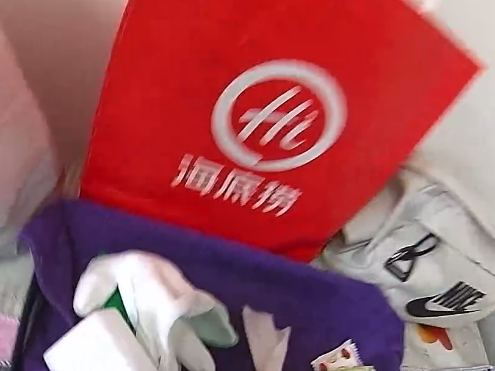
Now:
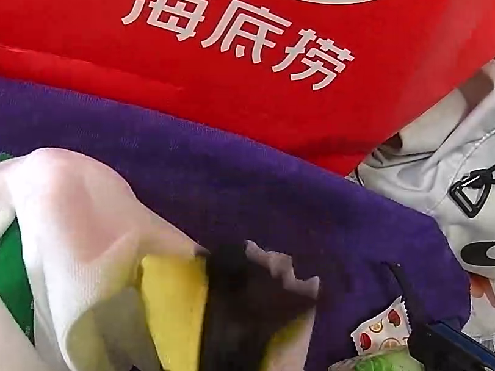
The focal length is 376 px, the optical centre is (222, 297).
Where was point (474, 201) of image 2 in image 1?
[405, 270]
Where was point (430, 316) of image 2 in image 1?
[373, 352]
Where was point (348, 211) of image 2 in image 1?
[309, 286]
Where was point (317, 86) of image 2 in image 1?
[279, 213]
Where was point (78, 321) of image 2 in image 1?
[168, 331]
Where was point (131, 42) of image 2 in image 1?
[177, 193]
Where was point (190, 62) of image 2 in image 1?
[208, 204]
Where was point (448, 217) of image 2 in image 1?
[386, 284]
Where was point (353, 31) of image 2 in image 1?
[296, 181]
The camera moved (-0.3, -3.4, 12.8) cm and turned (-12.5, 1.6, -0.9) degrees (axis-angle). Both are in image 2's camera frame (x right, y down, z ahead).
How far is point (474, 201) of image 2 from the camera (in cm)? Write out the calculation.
Same point in image 1: (405, 270)
Lens distortion: too large to triangulate
Estimated depth ≈ 22.7 cm
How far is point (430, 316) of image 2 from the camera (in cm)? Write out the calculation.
Same point in image 1: (373, 352)
Lens distortion: too large to triangulate
Estimated depth ≈ 23.1 cm
